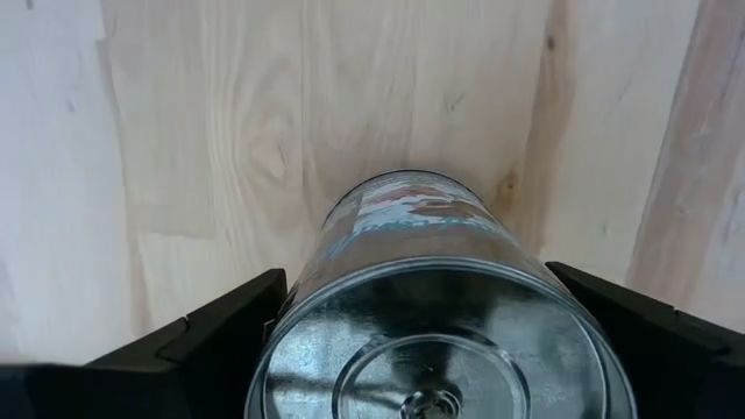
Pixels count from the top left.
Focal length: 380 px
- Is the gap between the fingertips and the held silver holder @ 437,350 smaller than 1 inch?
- No
